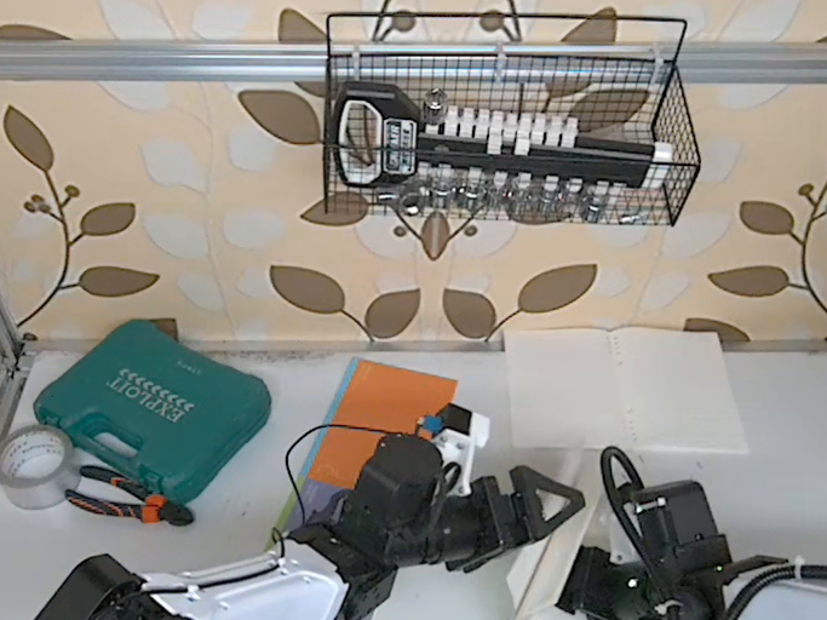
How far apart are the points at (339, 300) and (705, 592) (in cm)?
66.8
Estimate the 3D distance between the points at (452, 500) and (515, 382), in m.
0.440
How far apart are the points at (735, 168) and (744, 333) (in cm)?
28.2
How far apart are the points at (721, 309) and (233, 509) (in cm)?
70.4
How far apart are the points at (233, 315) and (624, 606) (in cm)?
67.0
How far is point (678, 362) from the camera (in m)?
1.204
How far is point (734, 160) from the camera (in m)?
1.042
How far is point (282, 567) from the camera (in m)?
0.628
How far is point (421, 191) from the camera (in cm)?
90.4
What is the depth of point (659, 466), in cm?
110.2
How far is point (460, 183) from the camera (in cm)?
89.9
